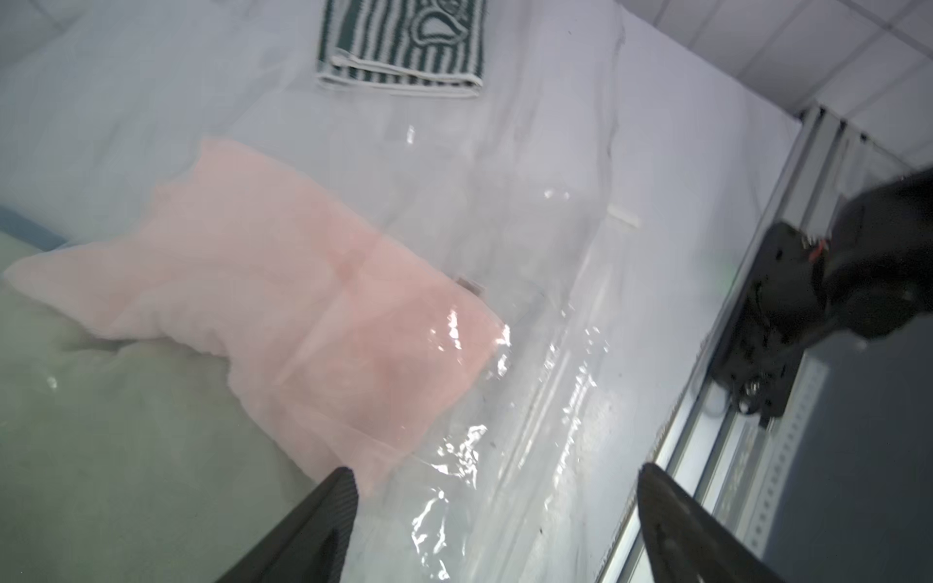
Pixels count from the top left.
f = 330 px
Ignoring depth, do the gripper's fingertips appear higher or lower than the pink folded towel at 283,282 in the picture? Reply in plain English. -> The gripper's fingertips are lower in the picture.
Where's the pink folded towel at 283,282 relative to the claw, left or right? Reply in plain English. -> Relative to my fingers, the pink folded towel at 283,282 is on my left.
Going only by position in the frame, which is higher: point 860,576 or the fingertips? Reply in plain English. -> The fingertips are higher in the frame.
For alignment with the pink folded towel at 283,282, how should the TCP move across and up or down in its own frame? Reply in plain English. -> The alignment correction needed for the pink folded towel at 283,282 in the tool frame is 0.159 m left and 0.025 m down.
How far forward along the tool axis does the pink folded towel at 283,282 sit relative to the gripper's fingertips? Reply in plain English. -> The axial distance from the jaws to the pink folded towel at 283,282 is 0.176 m.
